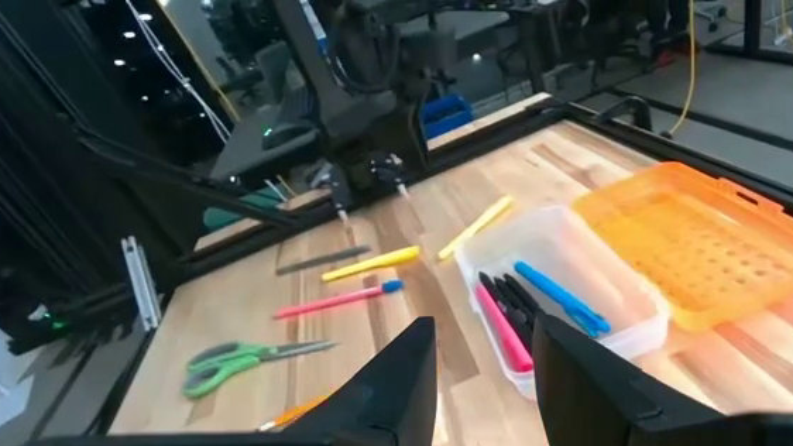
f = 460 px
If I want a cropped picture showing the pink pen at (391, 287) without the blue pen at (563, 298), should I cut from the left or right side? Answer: Right.
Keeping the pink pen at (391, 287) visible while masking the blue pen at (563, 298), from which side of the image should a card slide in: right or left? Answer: Right.
